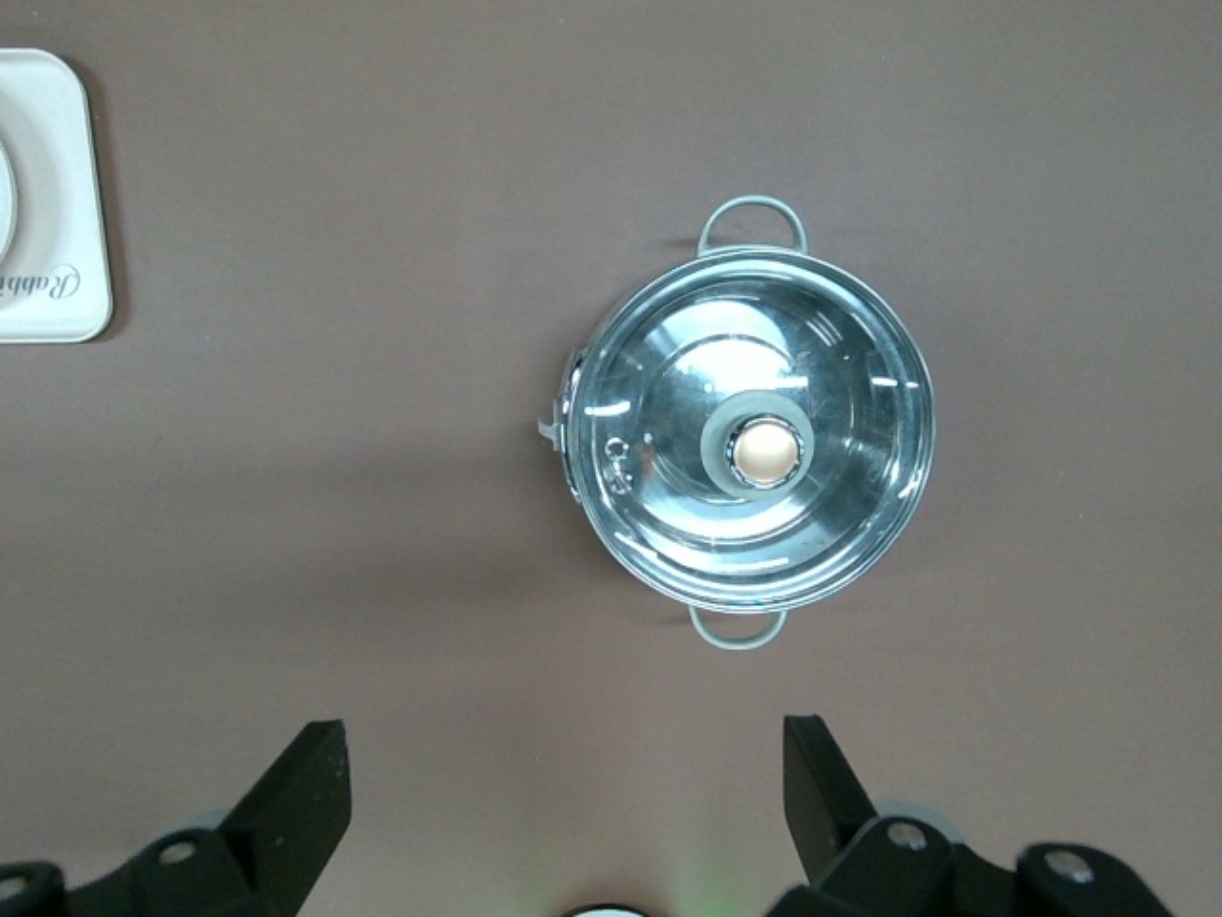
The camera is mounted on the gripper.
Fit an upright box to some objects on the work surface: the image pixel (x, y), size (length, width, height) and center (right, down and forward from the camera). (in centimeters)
- silver metal pot: [749, 432], [29.7, 24.7, 18.8], [10.7, 0.2, 52.7] cm

